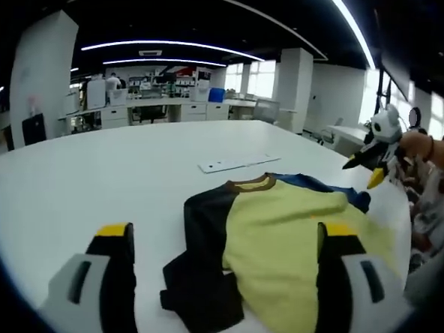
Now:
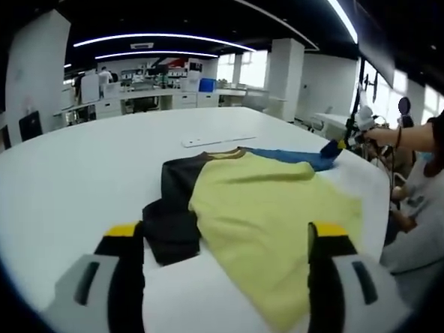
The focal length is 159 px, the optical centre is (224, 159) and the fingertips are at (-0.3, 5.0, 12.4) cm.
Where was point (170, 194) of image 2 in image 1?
[197, 245]
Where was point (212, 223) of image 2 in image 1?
[252, 282]
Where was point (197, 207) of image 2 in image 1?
[233, 262]
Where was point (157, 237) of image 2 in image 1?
[187, 306]
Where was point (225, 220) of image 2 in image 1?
[268, 276]
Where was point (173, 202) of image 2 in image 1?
[201, 256]
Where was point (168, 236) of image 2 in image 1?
[201, 305]
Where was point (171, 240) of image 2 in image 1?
[207, 310]
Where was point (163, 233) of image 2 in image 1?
[194, 301]
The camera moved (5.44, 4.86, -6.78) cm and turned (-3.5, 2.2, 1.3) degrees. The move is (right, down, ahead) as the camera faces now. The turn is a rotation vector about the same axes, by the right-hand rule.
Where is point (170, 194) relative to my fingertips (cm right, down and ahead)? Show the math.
Match in image 1: (197, 245)
Lens distortion: too large to triangulate
Depth by eye ≈ 26.8 cm
Right of the camera ≈ -9.5 cm
Down from the camera ≈ 6.3 cm
From the fingertips = (right, down, depth) − fingertips = (-9.5, 6.3, 26.8) − (-0.3, 5.0, 12.4) = (-9.2, 1.3, 14.4) cm
Would the fingertips close on that exact spot? no
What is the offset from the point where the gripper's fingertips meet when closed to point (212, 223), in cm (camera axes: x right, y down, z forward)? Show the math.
Match in image 1: (252, 282)
Lens distortion: too large to triangulate
Depth by eye ≈ 23.0 cm
Right of the camera ≈ -1.8 cm
Down from the camera ≈ 10.0 cm
From the fingertips = (right, down, depth) − fingertips = (-1.8, 10.0, 23.0) − (-0.3, 5.0, 12.4) = (-1.5, 5.0, 10.6) cm
Would the fingertips close on that exact spot? no
